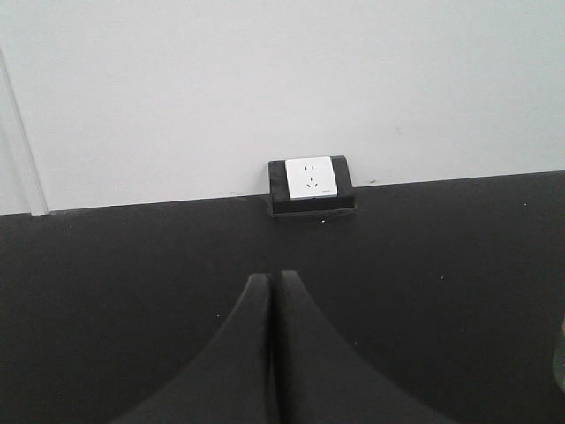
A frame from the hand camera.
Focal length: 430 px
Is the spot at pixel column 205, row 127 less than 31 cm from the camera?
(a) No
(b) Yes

(a)

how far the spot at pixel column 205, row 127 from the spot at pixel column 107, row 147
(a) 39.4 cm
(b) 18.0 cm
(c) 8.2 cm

(b)

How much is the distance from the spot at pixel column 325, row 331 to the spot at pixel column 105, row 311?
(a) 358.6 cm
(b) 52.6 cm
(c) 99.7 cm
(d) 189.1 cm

(b)

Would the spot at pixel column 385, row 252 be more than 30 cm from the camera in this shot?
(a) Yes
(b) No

(a)

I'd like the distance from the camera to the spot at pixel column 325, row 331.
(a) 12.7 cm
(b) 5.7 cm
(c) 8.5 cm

(c)

